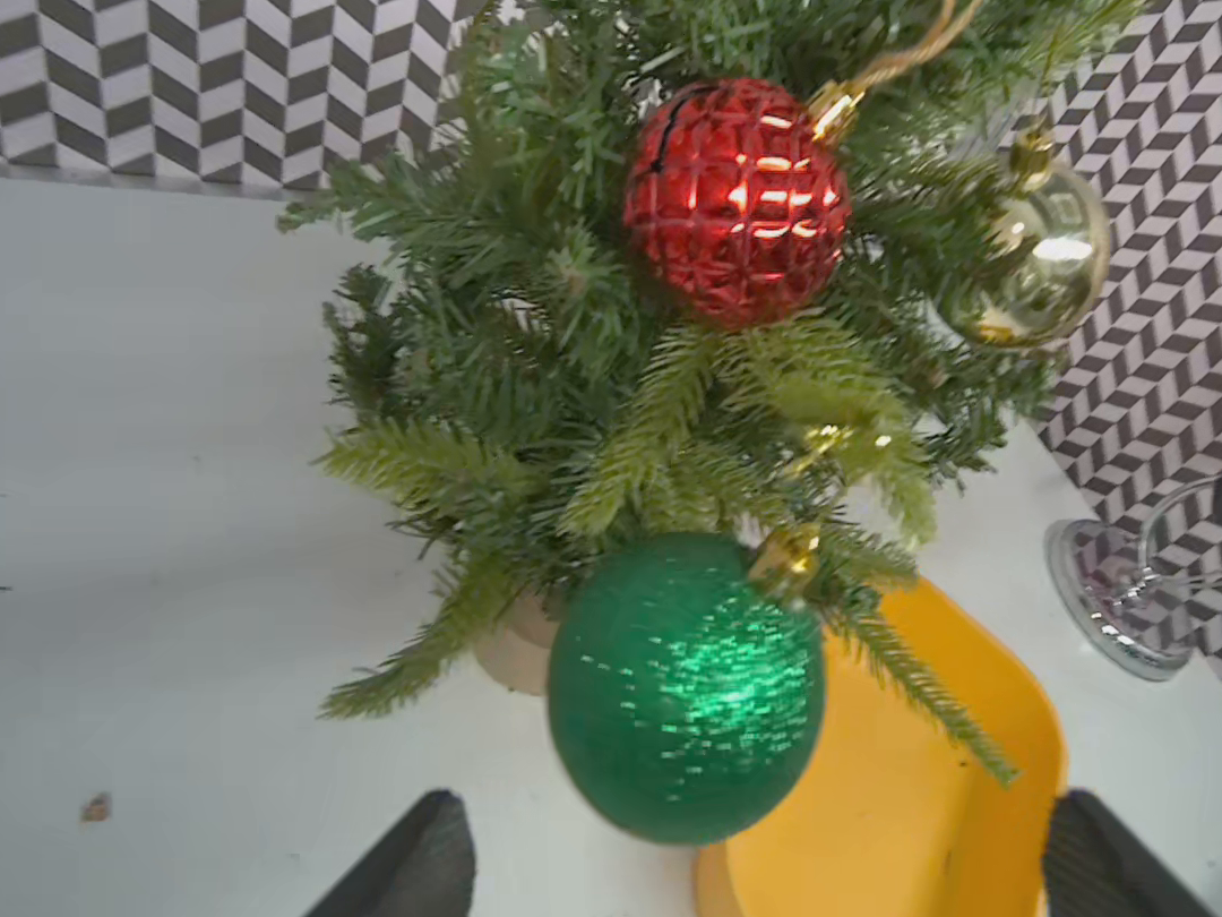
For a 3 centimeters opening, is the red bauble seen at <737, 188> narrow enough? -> No
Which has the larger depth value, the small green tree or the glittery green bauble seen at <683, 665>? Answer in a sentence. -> Between the small green tree and the glittery green bauble seen at <683, 665>, the greater distance from the camera belongs to the small green tree.
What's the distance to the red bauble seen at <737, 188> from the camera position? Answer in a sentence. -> Looking through the camera, the red bauble seen at <737, 188> is about 18.0 centimeters away.
